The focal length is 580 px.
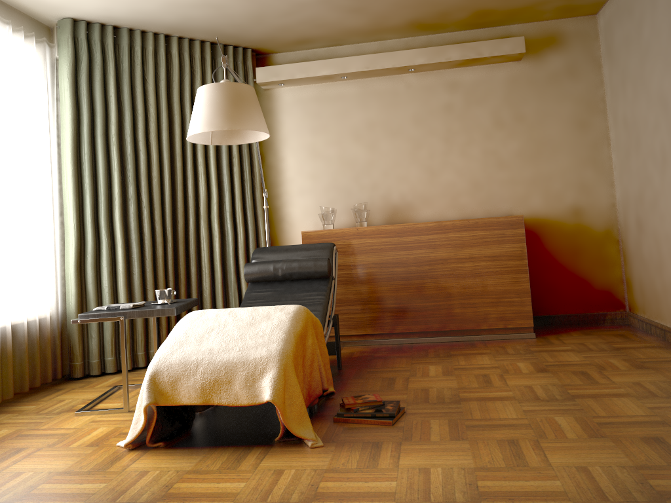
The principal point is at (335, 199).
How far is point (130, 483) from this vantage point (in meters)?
2.08

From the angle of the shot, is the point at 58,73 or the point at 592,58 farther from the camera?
the point at 592,58

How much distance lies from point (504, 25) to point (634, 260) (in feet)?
6.95

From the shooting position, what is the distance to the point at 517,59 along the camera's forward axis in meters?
4.71

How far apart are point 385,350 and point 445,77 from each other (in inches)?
89.7

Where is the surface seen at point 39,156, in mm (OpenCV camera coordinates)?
(-1927, -277, 3769)

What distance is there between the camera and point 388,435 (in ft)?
7.79

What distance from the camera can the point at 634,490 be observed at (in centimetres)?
174

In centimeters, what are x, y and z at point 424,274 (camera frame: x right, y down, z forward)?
(67, 56, 434)

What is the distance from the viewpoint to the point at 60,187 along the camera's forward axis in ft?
13.1

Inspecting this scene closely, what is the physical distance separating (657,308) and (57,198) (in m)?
4.14

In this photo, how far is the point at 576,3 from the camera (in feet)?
14.4

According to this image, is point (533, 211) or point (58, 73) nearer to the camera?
point (58, 73)

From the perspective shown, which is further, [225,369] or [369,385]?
[369,385]

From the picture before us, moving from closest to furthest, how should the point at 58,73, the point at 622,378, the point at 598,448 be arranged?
the point at 598,448, the point at 622,378, the point at 58,73

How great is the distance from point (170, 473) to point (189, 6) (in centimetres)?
298

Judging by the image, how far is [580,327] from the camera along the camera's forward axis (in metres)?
4.49

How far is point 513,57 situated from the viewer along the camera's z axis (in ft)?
15.2

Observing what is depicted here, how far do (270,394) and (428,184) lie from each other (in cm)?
288

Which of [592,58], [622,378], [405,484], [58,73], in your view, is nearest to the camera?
[405,484]

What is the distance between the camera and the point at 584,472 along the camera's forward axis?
190 centimetres

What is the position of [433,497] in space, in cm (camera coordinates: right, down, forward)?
(30, 93, 180)

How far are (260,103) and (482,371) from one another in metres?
2.94
